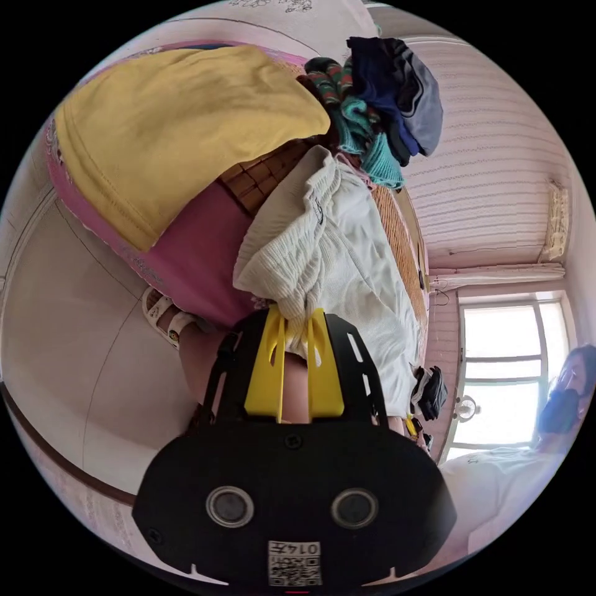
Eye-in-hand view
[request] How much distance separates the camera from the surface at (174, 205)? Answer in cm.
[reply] Depth: 9.3 cm.
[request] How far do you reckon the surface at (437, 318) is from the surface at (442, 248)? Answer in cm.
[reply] approx 82.3 cm
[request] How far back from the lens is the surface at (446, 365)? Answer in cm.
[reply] Roughly 133.1 cm from the viewpoint.
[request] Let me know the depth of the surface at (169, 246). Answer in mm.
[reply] I'd say 130 mm.
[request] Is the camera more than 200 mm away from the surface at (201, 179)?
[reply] no
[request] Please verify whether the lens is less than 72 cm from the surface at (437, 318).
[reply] no
